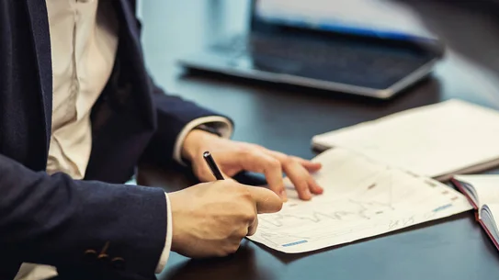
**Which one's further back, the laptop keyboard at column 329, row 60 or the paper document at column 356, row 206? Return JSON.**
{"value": "laptop keyboard"}

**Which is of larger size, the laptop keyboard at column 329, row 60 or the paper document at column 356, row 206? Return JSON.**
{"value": "laptop keyboard"}

